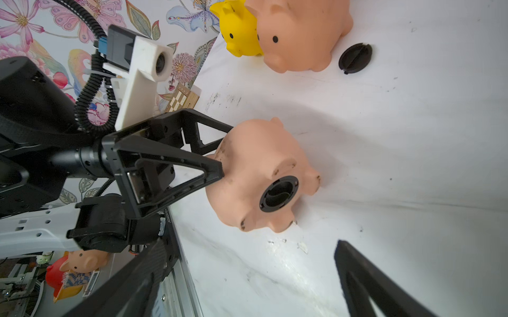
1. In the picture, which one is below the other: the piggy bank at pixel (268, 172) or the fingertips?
the fingertips
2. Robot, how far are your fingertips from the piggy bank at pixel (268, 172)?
roughly 5.6 cm
